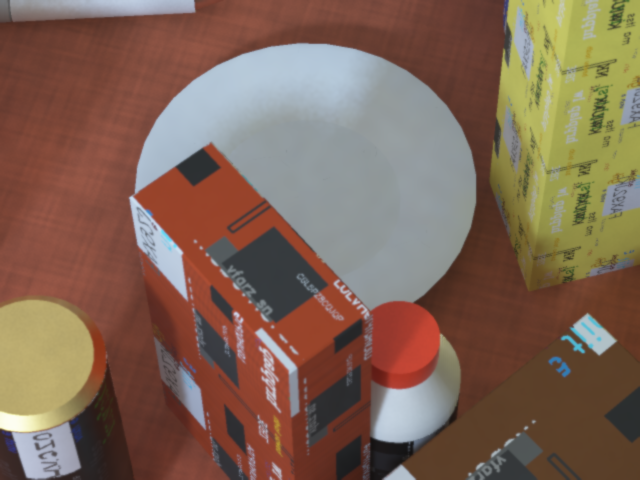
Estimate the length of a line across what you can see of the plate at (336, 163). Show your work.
True span ≈ 14.1 cm
Edge pixels: (185, 88), (468, 230)
Apparent span = √((468 - 185)² + (230 - 88)²) = 317 px
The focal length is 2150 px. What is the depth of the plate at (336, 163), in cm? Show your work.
Distance = focal length × true span / apparent span = 2150 × 14.1 / 317 = 95.6 cm
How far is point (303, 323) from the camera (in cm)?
71.2
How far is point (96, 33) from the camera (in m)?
0.976
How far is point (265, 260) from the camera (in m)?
0.724
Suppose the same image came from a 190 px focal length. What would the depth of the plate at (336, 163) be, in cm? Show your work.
Distance = focal length × true span / apparent span = 190 × 14.1 / 317 = 8.5 cm
